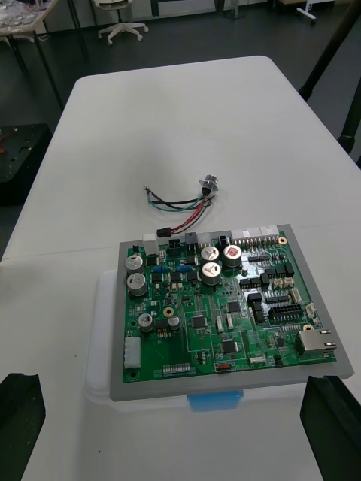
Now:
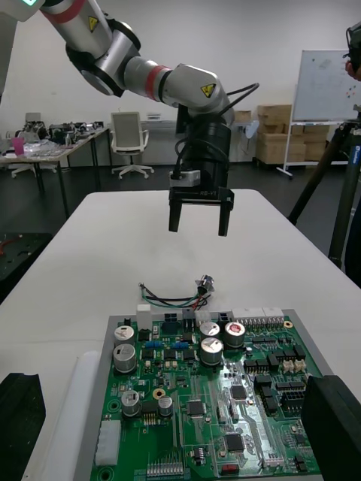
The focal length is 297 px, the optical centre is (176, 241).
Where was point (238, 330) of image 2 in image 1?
[235, 253]
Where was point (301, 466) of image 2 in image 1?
[278, 361]
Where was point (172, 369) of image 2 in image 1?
[178, 290]
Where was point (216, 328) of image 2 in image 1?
[215, 252]
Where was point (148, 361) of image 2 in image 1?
[157, 284]
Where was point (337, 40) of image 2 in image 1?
out of view
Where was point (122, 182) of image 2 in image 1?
[113, 48]
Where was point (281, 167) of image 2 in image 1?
[303, 7]
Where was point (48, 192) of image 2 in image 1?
[31, 70]
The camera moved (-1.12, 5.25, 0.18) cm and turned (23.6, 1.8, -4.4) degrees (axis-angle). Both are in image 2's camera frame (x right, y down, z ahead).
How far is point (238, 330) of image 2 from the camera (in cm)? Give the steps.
Same point in image 1: (235, 253)
Lens distortion: small
With the camera's turn undone = (235, 253) rotated by (-23.6, -1.8, 4.4) degrees = (225, 390)
Shift in y = 390 - 330 = 60 px
Pixels from centre = 390 - 241 = 149 px
Depth = (focal length * move down - pixels from centre * move ahead) / shift = (297 * 5.25 - 149 * 0.18) / 60 = (1559.25 - 26.82) / 60 = 1532.43 / 60 = 25.5 cm
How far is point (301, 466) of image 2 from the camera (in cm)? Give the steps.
Same point in image 1: (278, 361)
Lens distortion: too large to triangulate
Depth: about 17.6 cm
